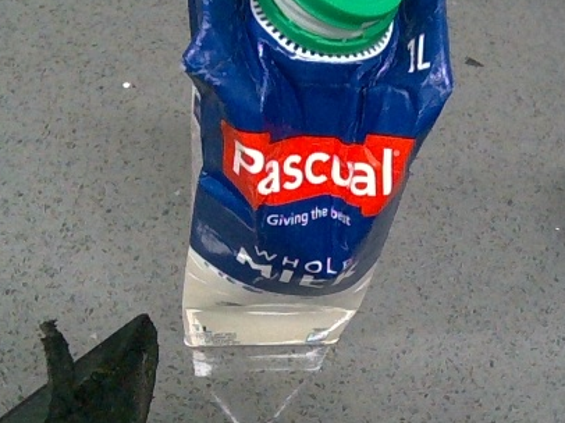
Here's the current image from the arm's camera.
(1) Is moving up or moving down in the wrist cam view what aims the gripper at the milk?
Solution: up
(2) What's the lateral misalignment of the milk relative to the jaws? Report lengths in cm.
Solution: left 1.5
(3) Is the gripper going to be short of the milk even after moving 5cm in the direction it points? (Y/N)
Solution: N
